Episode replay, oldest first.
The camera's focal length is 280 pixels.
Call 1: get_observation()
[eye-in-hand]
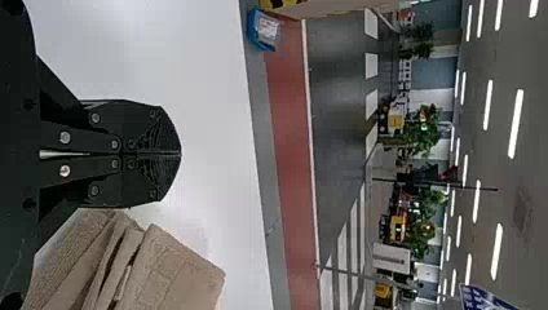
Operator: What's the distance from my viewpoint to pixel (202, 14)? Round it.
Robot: roughly 0.4 metres
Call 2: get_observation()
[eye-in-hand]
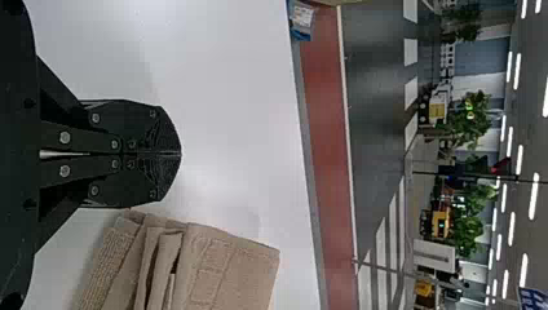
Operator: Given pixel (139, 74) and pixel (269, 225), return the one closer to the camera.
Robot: pixel (139, 74)
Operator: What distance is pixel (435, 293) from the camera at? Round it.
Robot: roughly 7.8 metres
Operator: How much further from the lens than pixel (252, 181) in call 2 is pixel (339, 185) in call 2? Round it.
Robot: roughly 2.6 metres
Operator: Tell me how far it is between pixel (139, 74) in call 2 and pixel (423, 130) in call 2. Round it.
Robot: roughly 8.9 metres
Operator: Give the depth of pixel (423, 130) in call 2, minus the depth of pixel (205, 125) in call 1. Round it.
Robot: 7.6 metres
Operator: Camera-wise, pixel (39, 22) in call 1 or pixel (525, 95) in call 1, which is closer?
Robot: pixel (39, 22) in call 1
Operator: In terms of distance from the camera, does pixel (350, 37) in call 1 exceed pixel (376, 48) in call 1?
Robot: no
